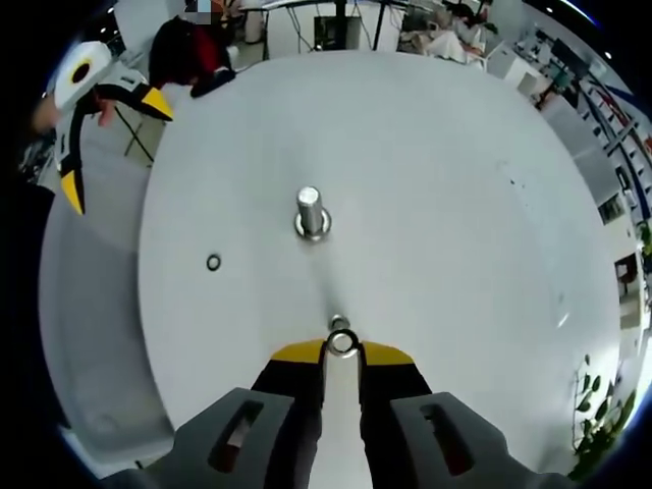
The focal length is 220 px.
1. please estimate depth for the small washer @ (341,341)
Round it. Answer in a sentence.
The small washer @ (341,341) is at a depth of 13 cm.
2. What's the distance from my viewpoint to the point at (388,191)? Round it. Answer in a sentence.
The point at (388,191) sits 24 cm from the camera.
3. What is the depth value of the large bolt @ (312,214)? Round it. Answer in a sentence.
In camera coordinates, the large bolt @ (312,214) has a depth of 17 cm.
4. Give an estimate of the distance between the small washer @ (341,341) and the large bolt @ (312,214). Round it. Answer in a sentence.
The actual distance between the small washer @ (341,341) and the large bolt @ (312,214) is close to 10 cm.
